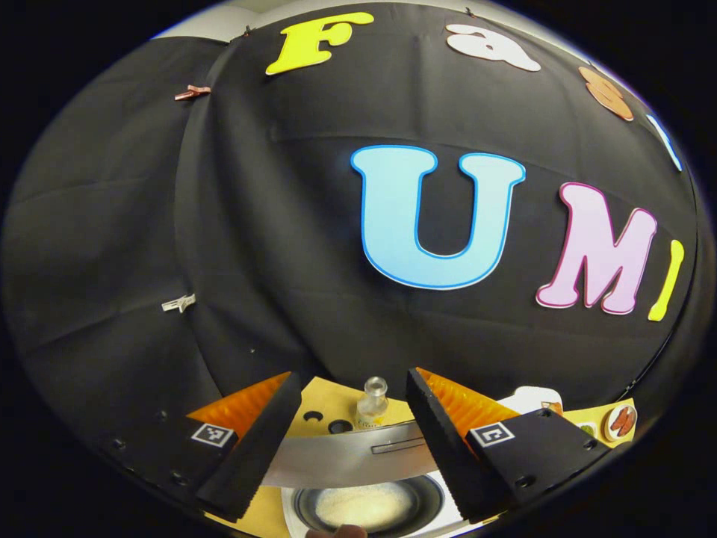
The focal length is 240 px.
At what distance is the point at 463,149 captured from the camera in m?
0.355

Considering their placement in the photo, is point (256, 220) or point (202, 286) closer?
point (256, 220)

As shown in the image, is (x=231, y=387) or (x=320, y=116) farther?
(x=231, y=387)

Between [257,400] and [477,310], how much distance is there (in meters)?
0.434

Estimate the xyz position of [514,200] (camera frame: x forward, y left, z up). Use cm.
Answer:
(35.4, -28.8, 14.4)

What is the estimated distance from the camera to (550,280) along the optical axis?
0.365 metres

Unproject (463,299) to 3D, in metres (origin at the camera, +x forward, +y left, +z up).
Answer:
(0.429, -0.204, -0.065)

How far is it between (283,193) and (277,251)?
146 mm

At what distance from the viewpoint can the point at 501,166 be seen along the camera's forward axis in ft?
1.122

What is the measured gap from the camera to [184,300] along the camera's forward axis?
1.784 ft

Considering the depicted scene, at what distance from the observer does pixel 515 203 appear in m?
0.355

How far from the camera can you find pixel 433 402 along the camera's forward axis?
0.102 m

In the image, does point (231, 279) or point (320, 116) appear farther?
point (231, 279)

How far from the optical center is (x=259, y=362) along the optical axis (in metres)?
0.639

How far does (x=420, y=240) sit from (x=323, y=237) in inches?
7.52

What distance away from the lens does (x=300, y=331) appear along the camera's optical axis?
553 mm

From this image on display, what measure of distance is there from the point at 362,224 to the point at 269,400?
384mm

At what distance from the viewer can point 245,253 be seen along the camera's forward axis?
1.753 feet

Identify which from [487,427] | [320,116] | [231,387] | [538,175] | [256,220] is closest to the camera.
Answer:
[487,427]

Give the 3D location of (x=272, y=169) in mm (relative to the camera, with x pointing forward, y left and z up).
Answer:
(458, 187, 250)

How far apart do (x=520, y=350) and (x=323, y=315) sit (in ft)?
1.514

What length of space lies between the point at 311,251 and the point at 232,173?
0.306m

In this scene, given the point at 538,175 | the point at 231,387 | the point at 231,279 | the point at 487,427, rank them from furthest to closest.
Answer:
1. the point at 231,387
2. the point at 231,279
3. the point at 538,175
4. the point at 487,427
